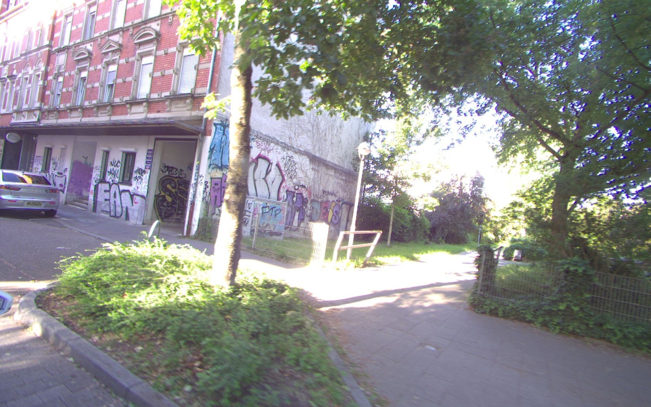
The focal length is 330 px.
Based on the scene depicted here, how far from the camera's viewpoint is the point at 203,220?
1137cm

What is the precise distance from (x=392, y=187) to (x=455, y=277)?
7509mm

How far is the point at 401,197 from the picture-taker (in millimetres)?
17686

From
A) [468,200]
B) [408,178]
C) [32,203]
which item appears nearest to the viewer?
[32,203]

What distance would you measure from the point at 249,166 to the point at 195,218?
25.6 ft

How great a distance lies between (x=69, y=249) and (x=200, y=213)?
164 inches

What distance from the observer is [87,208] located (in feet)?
52.3

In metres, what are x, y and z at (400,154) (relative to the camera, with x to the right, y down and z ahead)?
(3.95, -2.99, 17.93)

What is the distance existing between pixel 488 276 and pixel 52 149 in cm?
2186

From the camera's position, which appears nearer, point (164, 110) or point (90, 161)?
point (164, 110)

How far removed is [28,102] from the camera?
20.4 meters

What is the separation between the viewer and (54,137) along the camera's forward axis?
18.2 meters

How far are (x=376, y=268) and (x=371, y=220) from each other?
1057cm

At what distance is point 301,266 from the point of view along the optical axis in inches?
354

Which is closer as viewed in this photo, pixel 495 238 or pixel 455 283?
pixel 455 283

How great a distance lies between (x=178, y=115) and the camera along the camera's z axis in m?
12.3

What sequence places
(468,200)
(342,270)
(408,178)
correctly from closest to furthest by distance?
(342,270), (408,178), (468,200)

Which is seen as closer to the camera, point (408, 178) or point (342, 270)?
point (342, 270)

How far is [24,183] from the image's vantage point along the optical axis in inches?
450

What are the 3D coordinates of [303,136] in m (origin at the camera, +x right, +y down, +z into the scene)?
(-1.10, -3.43, 15.69)

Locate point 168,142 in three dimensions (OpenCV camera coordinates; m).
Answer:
(-6.25, -2.67, 13.22)

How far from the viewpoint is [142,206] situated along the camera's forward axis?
42.9ft

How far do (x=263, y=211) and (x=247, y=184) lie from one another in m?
8.72
